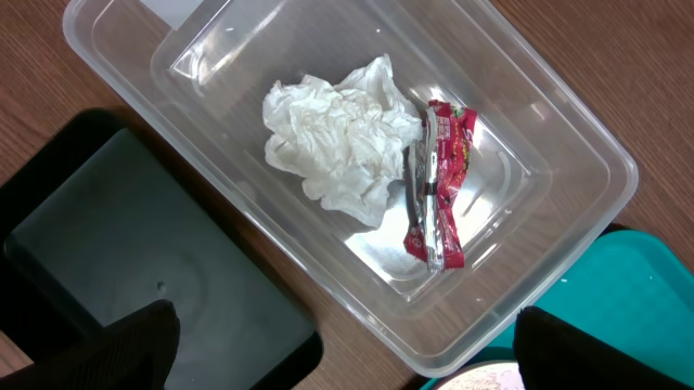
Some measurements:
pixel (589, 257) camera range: 31.9 cm.
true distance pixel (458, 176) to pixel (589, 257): 15.2 cm.
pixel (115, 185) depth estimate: 30.7 cm.
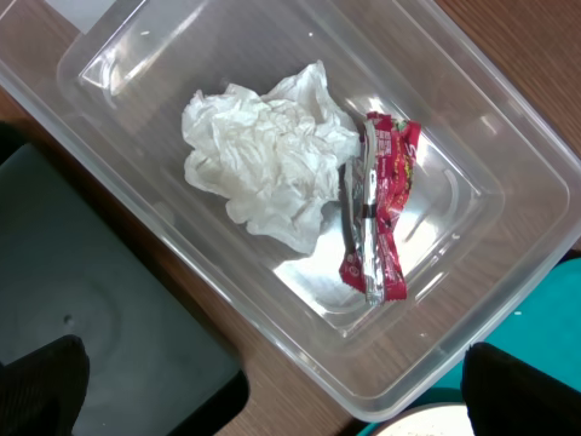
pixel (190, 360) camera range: 31.8 cm.
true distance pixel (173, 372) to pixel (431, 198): 25.2 cm.
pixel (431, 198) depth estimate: 31.6 cm.
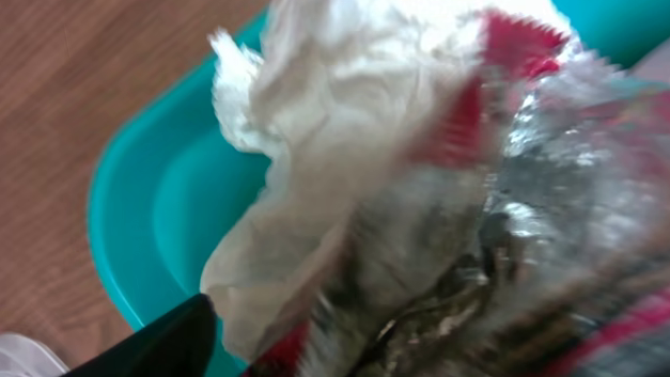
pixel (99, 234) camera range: 12.3 cm.
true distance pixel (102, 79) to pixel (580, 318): 16.2 cm.
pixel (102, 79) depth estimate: 13.2 cm.
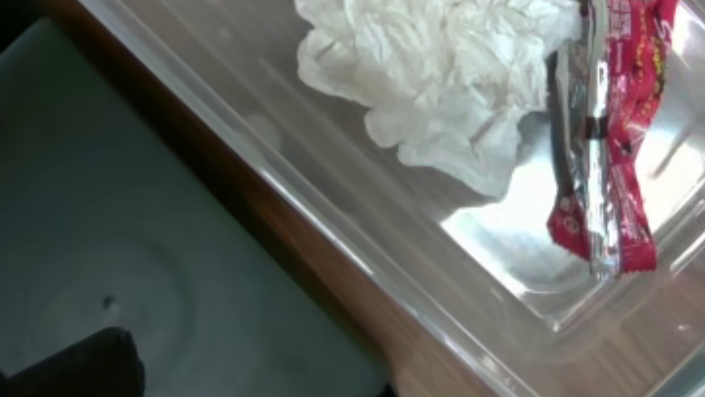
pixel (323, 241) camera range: 32.7 cm.
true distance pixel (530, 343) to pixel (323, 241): 11.6 cm.
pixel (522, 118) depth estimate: 29.5 cm.
